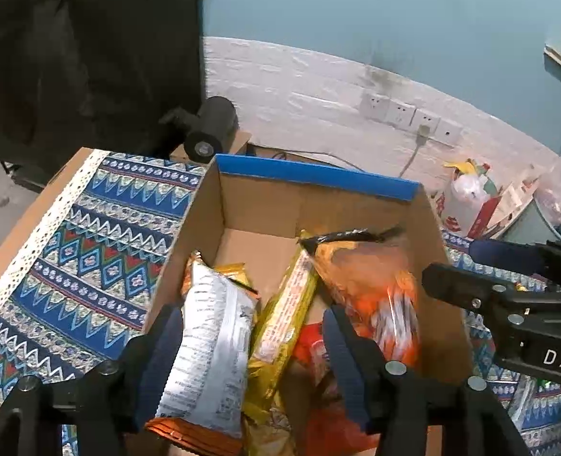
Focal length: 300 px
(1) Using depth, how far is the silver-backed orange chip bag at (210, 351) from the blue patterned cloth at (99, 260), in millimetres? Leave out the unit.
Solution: 232
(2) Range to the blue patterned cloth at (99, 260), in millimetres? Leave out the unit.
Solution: 318
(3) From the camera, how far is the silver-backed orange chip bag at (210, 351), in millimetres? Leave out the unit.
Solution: 178
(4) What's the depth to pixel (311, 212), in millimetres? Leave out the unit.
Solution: 338
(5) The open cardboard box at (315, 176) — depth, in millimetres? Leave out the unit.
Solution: 301
